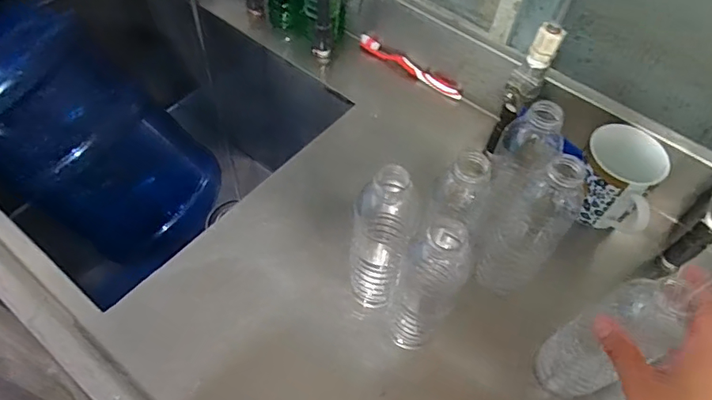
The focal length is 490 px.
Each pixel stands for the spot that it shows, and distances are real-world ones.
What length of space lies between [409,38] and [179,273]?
473 millimetres

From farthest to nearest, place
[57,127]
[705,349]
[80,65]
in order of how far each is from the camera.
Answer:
[80,65] → [57,127] → [705,349]

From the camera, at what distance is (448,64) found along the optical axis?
0.729m

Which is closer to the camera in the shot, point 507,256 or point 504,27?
point 507,256

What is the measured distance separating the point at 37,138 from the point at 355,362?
595 mm

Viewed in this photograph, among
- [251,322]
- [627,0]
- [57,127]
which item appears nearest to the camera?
[251,322]

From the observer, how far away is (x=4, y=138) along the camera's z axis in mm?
701

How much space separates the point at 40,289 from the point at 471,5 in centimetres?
71.8

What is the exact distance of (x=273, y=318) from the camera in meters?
0.545

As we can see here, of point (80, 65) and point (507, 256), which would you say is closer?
point (507, 256)

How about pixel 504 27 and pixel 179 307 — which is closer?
pixel 179 307

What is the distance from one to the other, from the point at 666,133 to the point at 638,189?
98 mm

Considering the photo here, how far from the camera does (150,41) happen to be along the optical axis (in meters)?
0.983

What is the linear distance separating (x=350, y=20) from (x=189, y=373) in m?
0.574

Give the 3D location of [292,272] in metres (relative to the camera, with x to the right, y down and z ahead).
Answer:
(-0.075, 0.085, 0.578)

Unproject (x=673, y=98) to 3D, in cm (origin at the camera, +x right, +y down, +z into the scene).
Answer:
(41.5, -13.3, 64.1)

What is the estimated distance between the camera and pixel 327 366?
1.712 feet

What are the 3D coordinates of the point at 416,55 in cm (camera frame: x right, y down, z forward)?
(9.3, -22.2, 75.6)

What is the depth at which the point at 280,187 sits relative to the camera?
62.4 cm

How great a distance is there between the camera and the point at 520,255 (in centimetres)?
49.2

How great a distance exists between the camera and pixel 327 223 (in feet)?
1.996

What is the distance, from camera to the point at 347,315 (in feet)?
1.828

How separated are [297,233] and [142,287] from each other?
7.22 inches
